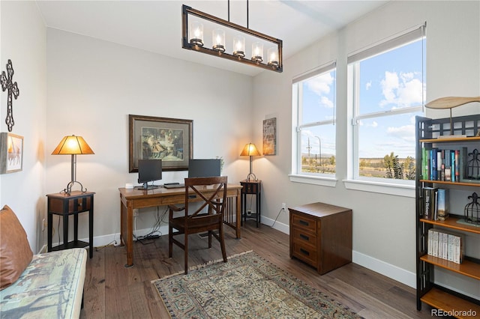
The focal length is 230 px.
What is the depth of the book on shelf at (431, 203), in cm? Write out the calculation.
Opposite edges: (430, 186), (428, 219)
Physical size ≈ 27.4 cm
Size in pixels = √((430 − 428)² + (219 − 186)²) = 33 px
Depth = focal length × physical size / size in pixels = 230 × 27.4 / 33 = 191.0 cm
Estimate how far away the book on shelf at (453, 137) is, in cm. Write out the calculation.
Opposite edges: (436, 137), (466, 136)
Physical size ≈ 22.8 cm
Size in pixels = √((466 − 436)² + (137 − 136)²) = 30 px
Depth = focal length × physical size / size in pixels = 230 × 22.8 / 30 = 174.8 cm
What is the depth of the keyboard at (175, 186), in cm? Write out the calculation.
Opposite edges: (163, 186), (184, 184)
Physical size ≈ 31.2 cm
Size in pixels = √((184 − 163)² + (186 − 184)²) = 21 px
Depth = focal length × physical size / size in pixels = 230 × 31.2 / 21 = 341.7 cm
